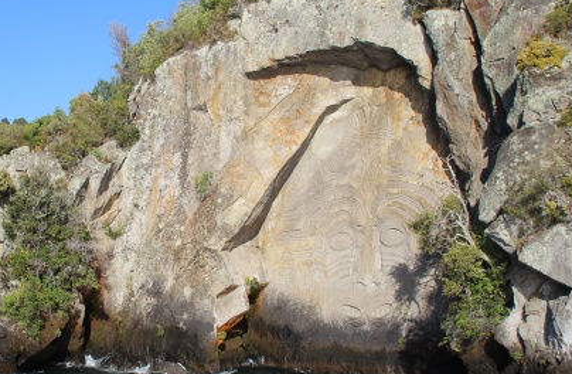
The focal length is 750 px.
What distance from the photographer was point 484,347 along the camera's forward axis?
17.5 meters

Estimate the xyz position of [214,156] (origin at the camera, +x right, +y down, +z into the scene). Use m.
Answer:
(-2.28, -0.97, 23.80)

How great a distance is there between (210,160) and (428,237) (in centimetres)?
817

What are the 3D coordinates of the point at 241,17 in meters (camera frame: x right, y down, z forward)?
(-1.46, -5.54, 24.49)

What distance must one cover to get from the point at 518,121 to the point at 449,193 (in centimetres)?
348

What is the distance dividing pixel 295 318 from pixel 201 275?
3.03 meters

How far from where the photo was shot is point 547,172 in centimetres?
1657

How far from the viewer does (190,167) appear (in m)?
24.1

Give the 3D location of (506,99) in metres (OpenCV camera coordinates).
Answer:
(5.39, -2.14, 18.80)

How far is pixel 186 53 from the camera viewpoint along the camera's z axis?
81.4ft

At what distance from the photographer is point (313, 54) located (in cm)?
2246

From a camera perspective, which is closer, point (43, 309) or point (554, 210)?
point (554, 210)

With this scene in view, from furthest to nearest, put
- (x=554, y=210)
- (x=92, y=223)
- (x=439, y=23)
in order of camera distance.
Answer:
(x=92, y=223), (x=439, y=23), (x=554, y=210)

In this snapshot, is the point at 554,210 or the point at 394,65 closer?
the point at 554,210

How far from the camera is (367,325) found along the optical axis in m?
21.3

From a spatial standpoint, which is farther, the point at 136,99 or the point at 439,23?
the point at 136,99

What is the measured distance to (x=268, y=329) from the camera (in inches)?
887

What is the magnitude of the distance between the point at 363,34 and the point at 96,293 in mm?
11819

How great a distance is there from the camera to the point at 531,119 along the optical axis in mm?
17555

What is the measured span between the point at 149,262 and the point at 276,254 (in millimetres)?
4065

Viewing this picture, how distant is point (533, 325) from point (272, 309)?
28.5 ft

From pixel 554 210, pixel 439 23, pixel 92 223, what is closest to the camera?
pixel 554 210

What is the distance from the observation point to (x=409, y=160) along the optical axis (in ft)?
72.9
